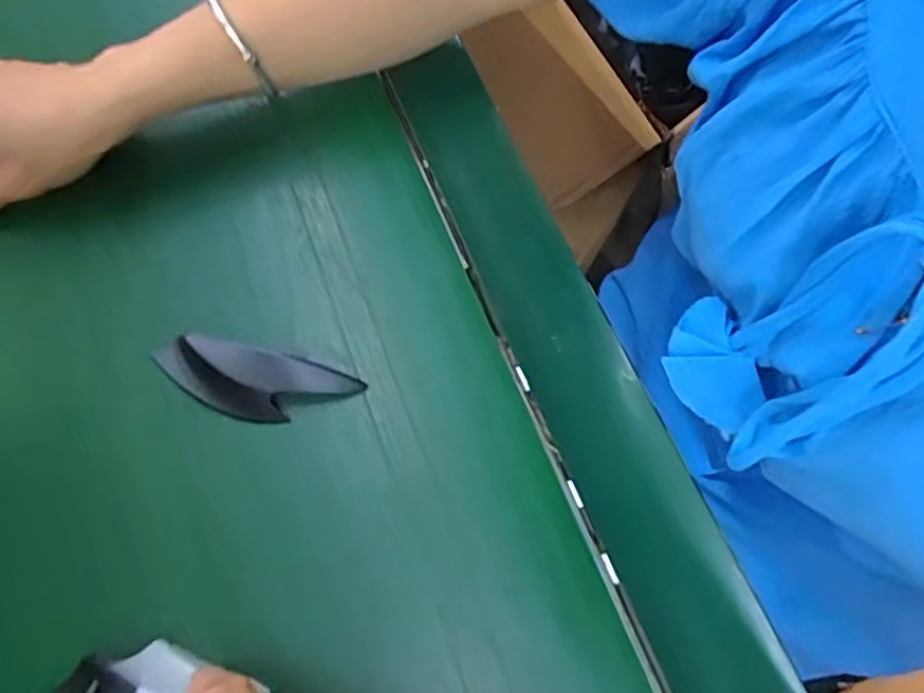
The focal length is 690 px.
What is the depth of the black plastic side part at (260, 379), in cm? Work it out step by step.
Opposite edges: (155, 351), (356, 396)
True size ≈ 9.9 cm
Size in the image = sqrt((356 - 155)^2 + (396 - 351)^2) = 206 px
Depth = focal length * true size / size in the image = 690 * 9.9 / 206 = 33.2 cm
